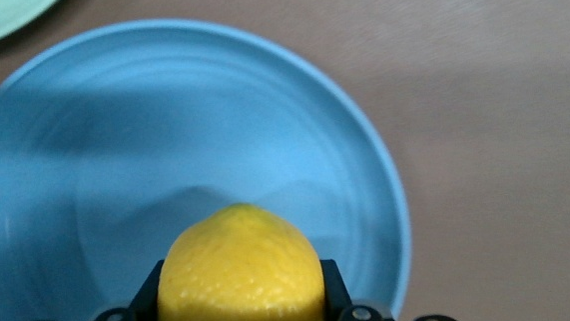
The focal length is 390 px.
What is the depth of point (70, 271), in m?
0.18
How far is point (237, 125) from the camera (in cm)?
16.3
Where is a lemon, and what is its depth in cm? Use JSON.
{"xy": [241, 292], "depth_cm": 11.7}
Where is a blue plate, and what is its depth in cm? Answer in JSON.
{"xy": [138, 127], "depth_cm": 16.7}
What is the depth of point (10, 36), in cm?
16.9
